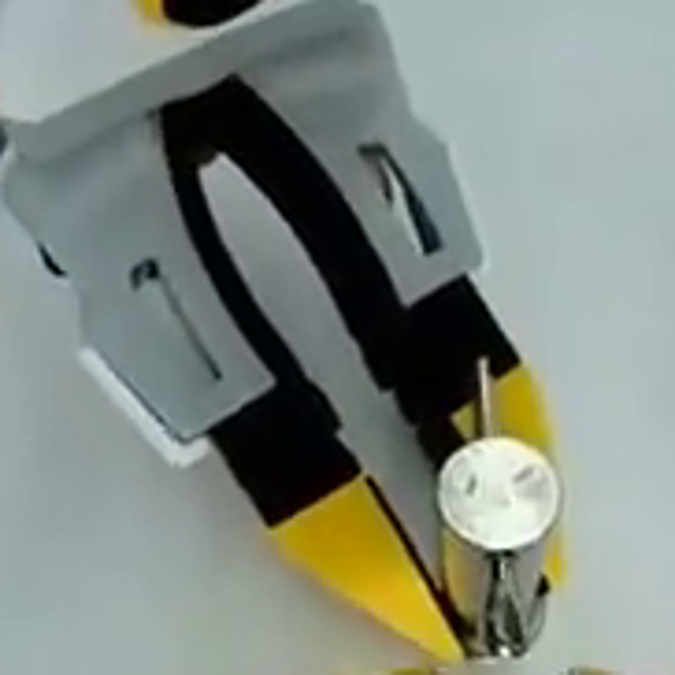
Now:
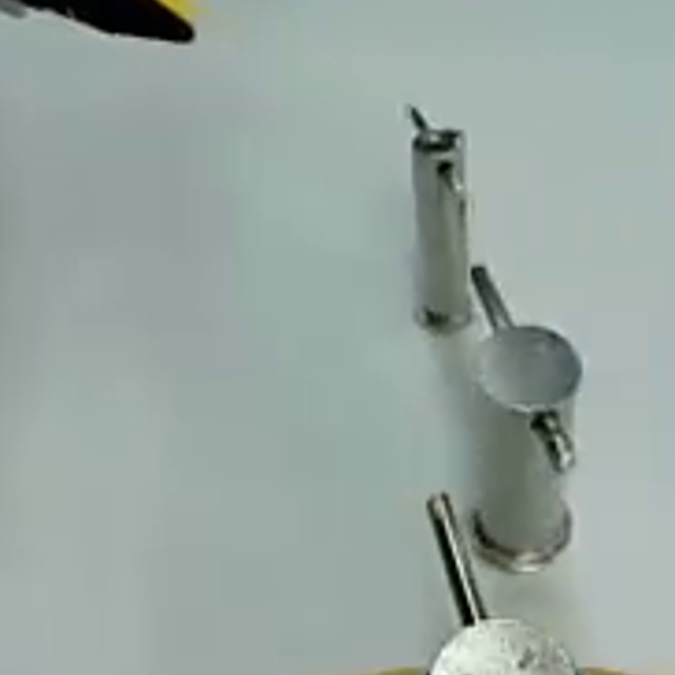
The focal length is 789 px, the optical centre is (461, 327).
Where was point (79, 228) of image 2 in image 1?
hidden
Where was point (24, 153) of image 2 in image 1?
hidden
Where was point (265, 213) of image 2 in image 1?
[540, 256]
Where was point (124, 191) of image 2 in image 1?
hidden
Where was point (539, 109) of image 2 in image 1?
out of view
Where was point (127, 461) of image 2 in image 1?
hidden
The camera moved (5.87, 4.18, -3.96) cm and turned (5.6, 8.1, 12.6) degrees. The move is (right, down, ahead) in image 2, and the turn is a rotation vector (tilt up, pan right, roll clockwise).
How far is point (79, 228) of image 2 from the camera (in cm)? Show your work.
Same point in image 1: hidden, so can't triangulate
Depth by eye ≈ 27.6 cm
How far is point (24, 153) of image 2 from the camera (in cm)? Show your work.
Same point in image 1: hidden, so can't triangulate
Depth by eye ≈ 31.6 cm
